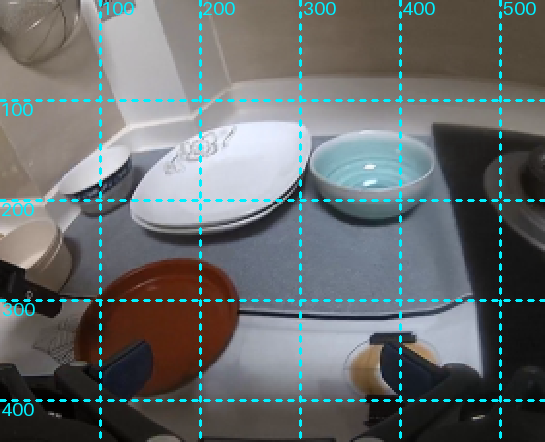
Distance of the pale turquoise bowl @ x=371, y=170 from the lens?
14 in

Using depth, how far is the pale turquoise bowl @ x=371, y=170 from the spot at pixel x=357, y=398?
10 in

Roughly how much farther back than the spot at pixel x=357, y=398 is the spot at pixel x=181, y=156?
11 in

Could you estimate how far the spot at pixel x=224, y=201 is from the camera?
15 in

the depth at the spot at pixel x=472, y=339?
8 in

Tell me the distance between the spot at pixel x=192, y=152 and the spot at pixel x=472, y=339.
16 in

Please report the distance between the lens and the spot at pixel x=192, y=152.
19 in

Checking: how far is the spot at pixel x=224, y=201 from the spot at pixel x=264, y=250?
3 in

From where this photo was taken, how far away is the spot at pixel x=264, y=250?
13 in

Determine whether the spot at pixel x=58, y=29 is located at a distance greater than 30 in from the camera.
no

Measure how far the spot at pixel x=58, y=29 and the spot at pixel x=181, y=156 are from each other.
11 in

